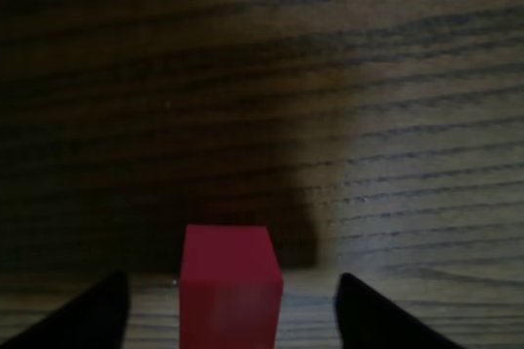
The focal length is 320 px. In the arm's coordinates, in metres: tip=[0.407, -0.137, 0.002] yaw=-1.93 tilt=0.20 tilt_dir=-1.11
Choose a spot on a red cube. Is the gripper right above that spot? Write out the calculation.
Red cube: pixel (231, 276)
Going straight down, the gripper lands at: (228, 291)
Gap right in the image ≈ -0.001 m
Gap up in the image ≈ 0.017 m
Image right, in the arm's axes = (cos(yaw), sin(yaw)) = (cos(-1.93), sin(-1.93)) = (-0.352, -0.936)
Image up, in the arm's axes = (-sin(yaw), cos(yaw)) = (0.936, -0.352)
Move = gap right × image right + gap up × image up = -0.001 × (-0.352, -0.936) + 0.017 × (0.936, -0.352) = (0.016, -0.005) m
Target = tip + move = (0.407, -0.137) + (0.016, -0.005) = (0.423, -0.142) m
Distance to move = √(0.016² + (-0.005)²) = 0.017 m
Lined up (within 0.02 m)? 0.017 < 0.02, so yes
